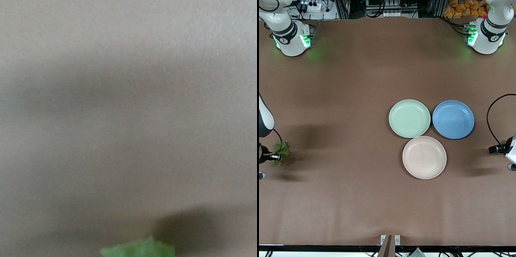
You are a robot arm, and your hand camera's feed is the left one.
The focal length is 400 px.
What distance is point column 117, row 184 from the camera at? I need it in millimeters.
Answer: Looks like 244 mm.
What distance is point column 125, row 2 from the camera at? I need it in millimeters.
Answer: Looks like 221 mm.
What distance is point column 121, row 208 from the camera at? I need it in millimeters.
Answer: Looks like 248 mm.
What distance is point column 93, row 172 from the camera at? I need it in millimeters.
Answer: Looks like 245 mm.
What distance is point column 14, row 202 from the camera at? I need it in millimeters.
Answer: Looks like 258 mm.
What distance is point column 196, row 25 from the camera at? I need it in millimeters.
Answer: Looks like 217 mm.
